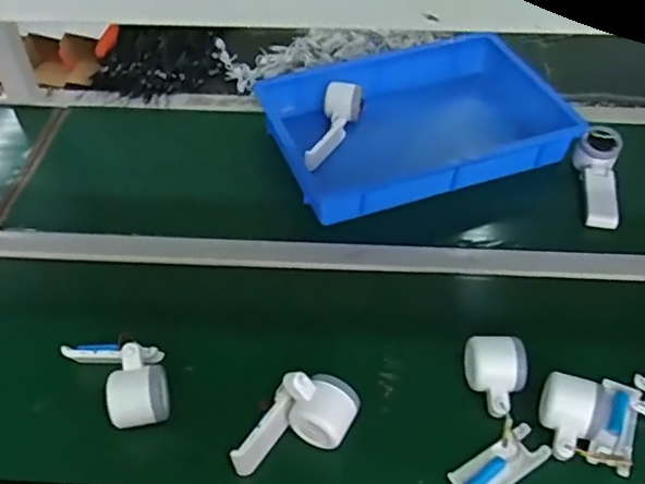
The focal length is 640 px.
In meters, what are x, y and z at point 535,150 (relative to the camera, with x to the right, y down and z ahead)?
(0.308, -0.132, 0.930)

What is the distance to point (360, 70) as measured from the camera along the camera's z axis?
1.028 meters

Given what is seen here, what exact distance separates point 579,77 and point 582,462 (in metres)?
0.920

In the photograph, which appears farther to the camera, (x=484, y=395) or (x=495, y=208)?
(x=495, y=208)

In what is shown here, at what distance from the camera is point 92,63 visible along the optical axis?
1.140 m

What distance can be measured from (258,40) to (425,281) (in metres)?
0.618

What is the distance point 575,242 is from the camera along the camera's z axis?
2.846 feet

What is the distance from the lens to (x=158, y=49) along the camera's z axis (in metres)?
1.169

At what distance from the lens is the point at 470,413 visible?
0.680 m

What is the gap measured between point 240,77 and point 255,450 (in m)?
0.694

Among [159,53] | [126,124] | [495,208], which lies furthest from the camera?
[159,53]

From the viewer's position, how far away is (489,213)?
927 millimetres

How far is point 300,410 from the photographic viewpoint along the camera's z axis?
0.651m

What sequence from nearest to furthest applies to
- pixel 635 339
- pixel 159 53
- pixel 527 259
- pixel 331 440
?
pixel 331 440, pixel 635 339, pixel 527 259, pixel 159 53

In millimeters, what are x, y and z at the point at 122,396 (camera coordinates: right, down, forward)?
(-203, 156, 652)

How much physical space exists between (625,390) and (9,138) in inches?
39.32

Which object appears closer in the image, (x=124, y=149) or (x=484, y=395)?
(x=484, y=395)

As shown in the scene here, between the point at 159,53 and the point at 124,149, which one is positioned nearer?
the point at 124,149

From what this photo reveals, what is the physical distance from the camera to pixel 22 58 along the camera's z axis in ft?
3.535

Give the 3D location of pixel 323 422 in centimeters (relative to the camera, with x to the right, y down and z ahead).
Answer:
(0.1, 18.1, 64.7)

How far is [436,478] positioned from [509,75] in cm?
68.6

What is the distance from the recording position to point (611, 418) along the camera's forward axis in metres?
0.671

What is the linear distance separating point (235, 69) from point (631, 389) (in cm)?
80.8
